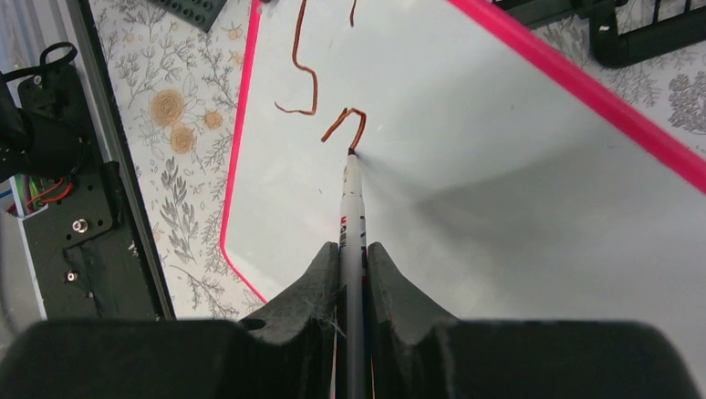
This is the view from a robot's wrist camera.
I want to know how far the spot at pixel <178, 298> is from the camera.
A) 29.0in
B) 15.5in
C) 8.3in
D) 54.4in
B)
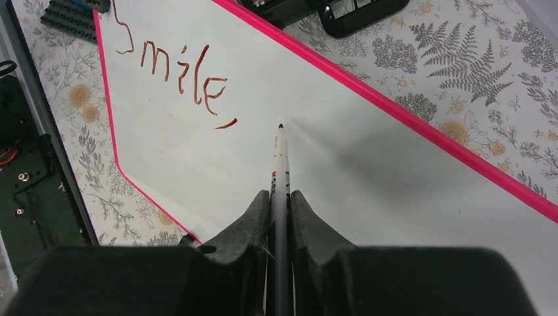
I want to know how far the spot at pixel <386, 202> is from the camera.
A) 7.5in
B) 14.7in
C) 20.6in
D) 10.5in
A)
